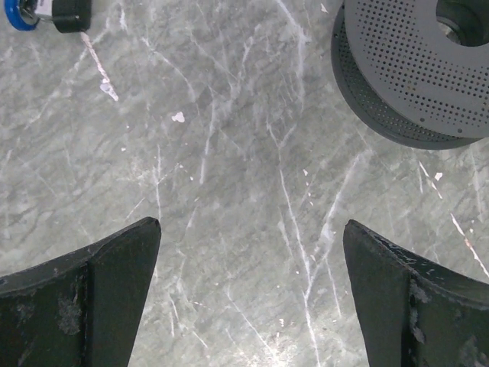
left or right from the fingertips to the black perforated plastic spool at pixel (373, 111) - Right
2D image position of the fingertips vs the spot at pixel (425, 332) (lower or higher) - Higher
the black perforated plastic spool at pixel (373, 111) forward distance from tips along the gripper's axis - 17.9 centimeters
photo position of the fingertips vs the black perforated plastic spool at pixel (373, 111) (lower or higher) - Lower
